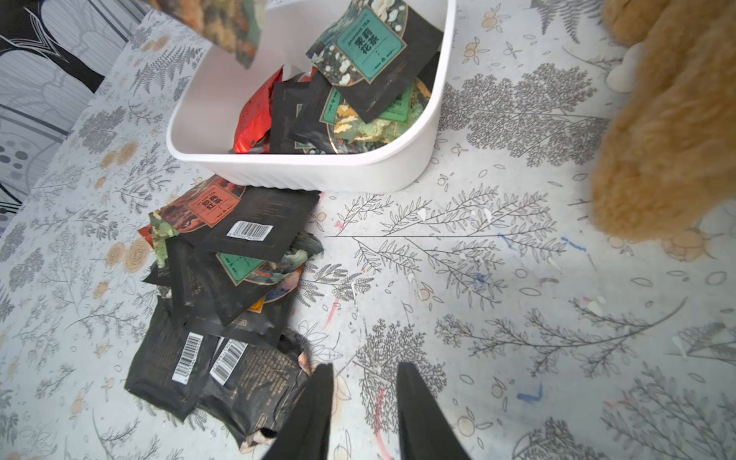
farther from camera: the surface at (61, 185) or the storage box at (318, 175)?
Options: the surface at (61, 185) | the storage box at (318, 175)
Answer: the surface at (61, 185)
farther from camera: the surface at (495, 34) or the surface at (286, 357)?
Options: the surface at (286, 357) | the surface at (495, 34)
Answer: the surface at (495, 34)
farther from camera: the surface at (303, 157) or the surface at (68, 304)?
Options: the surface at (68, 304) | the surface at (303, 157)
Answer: the surface at (68, 304)
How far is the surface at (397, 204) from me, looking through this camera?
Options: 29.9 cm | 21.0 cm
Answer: 21.0 cm
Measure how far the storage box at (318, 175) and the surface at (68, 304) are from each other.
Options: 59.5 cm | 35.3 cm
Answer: 35.3 cm
